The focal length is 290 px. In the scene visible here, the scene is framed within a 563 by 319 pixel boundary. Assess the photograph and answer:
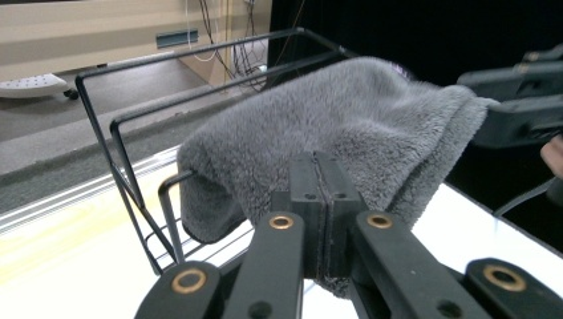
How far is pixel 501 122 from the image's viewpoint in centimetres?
14.9

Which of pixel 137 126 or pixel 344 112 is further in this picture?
pixel 137 126

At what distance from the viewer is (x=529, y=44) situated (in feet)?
2.997

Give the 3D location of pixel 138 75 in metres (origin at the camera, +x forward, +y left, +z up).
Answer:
(1.799, 0.899, 0.530)

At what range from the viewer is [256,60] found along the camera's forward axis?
6.114 feet

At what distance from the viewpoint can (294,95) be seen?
0.503 ft

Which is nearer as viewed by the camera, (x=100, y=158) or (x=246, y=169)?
(x=246, y=169)

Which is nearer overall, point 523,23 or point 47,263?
point 47,263

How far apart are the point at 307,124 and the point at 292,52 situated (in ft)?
4.595

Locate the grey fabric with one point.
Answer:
[332,283]

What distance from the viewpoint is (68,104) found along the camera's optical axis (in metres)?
1.492

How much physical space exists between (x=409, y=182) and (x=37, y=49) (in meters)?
1.400

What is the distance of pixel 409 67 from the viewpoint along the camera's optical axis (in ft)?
3.992

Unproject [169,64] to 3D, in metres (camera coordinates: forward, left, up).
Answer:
(1.946, 0.764, 0.645)

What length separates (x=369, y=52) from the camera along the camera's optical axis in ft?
4.376

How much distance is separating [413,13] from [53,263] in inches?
52.35

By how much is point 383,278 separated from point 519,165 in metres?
1.273

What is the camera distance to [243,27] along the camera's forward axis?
1600 millimetres
